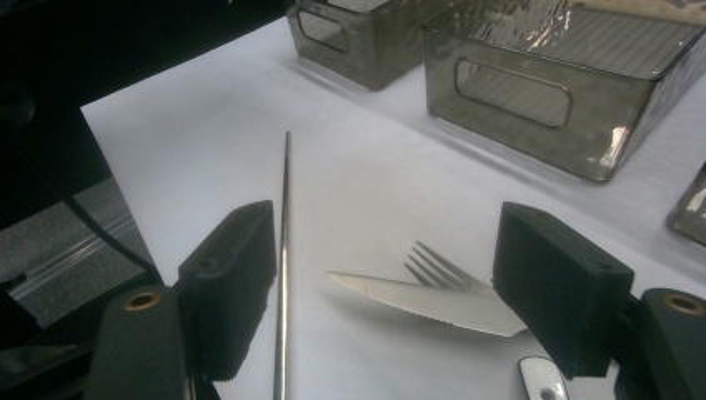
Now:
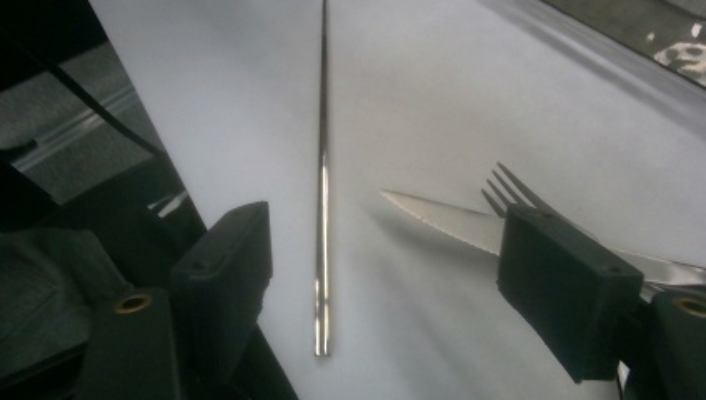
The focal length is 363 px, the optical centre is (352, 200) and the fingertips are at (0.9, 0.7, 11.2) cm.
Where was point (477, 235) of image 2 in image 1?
[405, 301]
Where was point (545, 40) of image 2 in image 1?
[457, 149]
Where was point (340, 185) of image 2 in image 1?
[298, 274]
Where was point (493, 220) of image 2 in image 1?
[418, 288]
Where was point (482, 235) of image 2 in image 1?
[409, 300]
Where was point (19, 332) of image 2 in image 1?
out of view
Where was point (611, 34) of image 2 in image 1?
[503, 140]
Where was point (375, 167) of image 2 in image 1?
[326, 256]
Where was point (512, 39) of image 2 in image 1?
[432, 150]
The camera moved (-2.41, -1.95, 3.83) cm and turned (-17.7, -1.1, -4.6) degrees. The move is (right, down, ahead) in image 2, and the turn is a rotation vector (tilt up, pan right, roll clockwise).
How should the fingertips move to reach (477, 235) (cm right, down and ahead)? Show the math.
Same point in image 1: (405, 301)
Lens distortion: small
Corrected for the turn = (405, 301) rotated by (17.7, 1.1, 4.6) degrees = (406, 191)
Disparity in x = 406 - 477 = -71 px
Pixels from centre = 406 - 352 = 54 px
Depth = (focal length × move right - pixels from centre × move ahead) / disparity = (363 × (-2.41) - 54 × 3.83) / (-71) = (-874.83 - 206.82) / (-71) = -1081.65 / (-71) = 15.2 cm
Right of the camera = (x - centre x) × depth / focal length = (477 - 352) × 15.2 / 363 = 5.2 cm
Down from the camera = (y - centre y) × depth / focal length = (235 - 200) × 15.2 / 363 = 1.5 cm
Offset = (right, down, depth) - fingertips = (5.2, 1.5, 15.2) - (0.9, 0.7, 11.2) = (4.3, 0.8, 4.0) cm
Would the fingertips close on that exact spot? no
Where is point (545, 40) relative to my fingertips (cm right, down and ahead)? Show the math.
Same point in image 1: (457, 149)
Lens distortion: small
Corrected for the turn = (457, 149) rotated by (17.7, 1.1, 4.6) degrees = (484, 35)
Disparity in x = 484 - 545 = -61 px
Pixels from centre = 484 - 352 = 132 px
Depth = (focal length × move right - pixels from centre × move ahead) / disparity = (363 × (-2.41) - 132 × 3.83) / (-61) = (-874.83 - 505.56) / (-61) = -1380.39 / (-61) = 22.6 cm
Right of the camera = (x - centre x) × depth / focal length = (545 - 352) × 22.6 / 363 = 12.0 cm
Down from the camera = (y - centre y) × depth / focal length = (40 - 200) × 22.6 / 363 = -10.0 cm
Offset = (right, down, depth) - fingertips = (12.0, -10.0, 22.6) - (0.9, 0.7, 11.2) = (11.1, -10.7, 11.4) cm
Would the fingertips close on that exact spot? no
